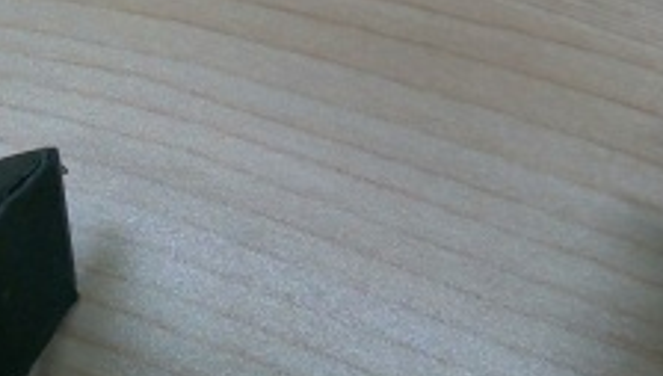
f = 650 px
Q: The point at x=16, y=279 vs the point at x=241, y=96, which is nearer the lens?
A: point at x=16, y=279
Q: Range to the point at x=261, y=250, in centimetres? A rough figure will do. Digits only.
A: 10
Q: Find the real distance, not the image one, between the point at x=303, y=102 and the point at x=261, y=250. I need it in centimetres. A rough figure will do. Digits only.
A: 3
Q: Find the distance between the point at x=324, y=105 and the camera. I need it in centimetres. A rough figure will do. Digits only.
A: 11
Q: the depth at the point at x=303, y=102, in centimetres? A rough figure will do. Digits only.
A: 11
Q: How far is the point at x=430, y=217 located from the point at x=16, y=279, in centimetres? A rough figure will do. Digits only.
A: 6
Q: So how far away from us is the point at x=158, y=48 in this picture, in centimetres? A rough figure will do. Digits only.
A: 11
